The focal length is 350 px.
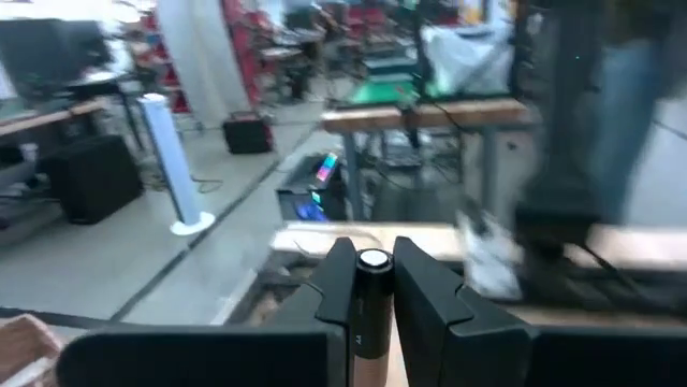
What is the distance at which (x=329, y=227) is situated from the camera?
24.05 inches

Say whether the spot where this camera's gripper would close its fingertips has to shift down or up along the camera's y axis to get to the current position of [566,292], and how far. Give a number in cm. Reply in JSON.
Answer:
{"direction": "down", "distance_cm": 9.4}

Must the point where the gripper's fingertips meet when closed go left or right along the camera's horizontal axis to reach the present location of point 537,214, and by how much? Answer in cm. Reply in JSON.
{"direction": "right", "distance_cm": 18.6}

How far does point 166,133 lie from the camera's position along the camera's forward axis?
7.581 ft

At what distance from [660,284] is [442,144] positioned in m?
2.303

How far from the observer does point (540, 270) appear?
40.7 centimetres

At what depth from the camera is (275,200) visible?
112.16 inches

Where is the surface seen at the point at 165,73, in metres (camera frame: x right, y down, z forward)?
(-2.188, -1.492, 4.197)

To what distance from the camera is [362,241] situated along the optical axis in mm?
560

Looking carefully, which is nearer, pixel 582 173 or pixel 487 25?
pixel 582 173

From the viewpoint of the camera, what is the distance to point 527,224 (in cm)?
36.9

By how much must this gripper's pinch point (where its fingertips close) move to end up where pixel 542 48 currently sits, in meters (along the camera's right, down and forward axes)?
(0.190, -0.168, 0.239)

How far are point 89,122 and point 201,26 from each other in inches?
61.90

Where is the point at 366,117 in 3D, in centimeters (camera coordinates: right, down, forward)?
(8.6, -32.5, 143.8)

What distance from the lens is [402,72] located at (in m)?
1.851

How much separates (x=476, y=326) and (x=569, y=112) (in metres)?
0.362

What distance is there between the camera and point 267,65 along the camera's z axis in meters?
4.949

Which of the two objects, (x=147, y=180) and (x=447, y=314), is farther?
(x=147, y=180)

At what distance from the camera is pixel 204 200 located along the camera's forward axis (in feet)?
9.879

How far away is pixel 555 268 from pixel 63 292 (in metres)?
2.626

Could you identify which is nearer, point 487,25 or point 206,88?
point 487,25

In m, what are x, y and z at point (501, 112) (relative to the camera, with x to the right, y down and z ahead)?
(0.596, -0.321, 1.320)

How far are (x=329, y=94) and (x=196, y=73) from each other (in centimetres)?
195.6

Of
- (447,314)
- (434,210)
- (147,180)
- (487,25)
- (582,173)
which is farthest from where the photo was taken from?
(147,180)

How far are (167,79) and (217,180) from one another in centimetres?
177.7

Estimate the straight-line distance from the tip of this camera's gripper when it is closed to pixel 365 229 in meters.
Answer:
0.484

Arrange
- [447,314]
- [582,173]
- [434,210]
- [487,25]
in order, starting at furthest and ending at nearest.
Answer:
[434,210] > [487,25] > [582,173] > [447,314]
